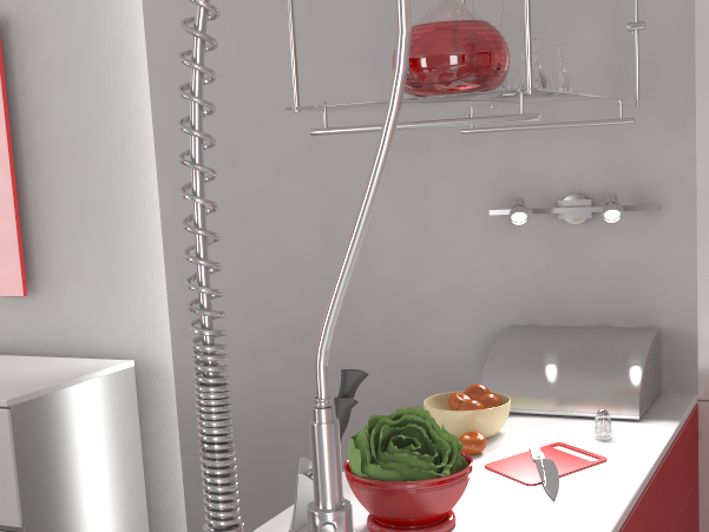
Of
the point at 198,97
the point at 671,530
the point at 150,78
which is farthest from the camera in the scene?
the point at 150,78

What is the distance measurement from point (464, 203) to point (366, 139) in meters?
0.35

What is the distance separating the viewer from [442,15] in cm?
185

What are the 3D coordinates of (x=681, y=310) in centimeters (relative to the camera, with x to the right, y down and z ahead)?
(84, 12, 269)

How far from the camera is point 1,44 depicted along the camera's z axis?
3833 mm

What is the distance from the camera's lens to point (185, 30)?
0.93 m

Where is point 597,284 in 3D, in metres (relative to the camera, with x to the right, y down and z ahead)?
(0.65, 0.05, 2.78)

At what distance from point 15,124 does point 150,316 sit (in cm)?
88

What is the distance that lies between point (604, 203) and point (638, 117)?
0.81 ft

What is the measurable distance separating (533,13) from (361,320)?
99 centimetres

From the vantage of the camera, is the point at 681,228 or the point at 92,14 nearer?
the point at 681,228

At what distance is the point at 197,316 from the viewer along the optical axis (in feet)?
11.0

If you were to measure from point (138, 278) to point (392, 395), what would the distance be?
112 cm

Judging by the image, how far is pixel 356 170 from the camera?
3045mm

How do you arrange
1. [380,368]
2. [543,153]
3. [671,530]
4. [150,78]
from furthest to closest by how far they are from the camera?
1. [150,78]
2. [380,368]
3. [543,153]
4. [671,530]

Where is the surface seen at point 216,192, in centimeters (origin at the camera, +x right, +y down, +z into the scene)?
(-43, -23, 326)

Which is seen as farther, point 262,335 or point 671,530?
point 262,335

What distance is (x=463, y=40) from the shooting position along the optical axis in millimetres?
1808

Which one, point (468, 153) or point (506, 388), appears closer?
point (506, 388)

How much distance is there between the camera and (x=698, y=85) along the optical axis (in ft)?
8.56

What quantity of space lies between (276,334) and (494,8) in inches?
45.7

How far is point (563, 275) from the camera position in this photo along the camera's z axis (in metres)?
2.81

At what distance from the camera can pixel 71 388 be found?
3366 millimetres
